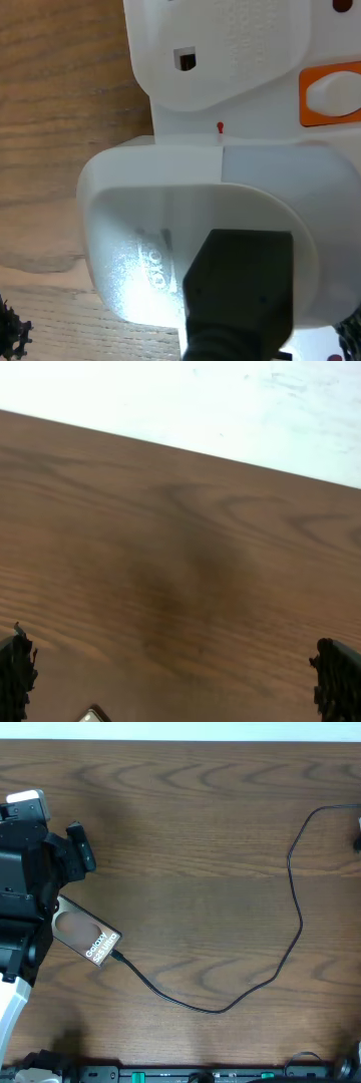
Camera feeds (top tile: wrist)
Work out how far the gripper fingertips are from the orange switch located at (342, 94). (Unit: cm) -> I'd put it at 7.7 centimeters.
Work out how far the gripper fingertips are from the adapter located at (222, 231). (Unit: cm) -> I'd put it at 3.8 centimeters.
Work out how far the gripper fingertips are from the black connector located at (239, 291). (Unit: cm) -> I'd put it at 5.3 centimeters.
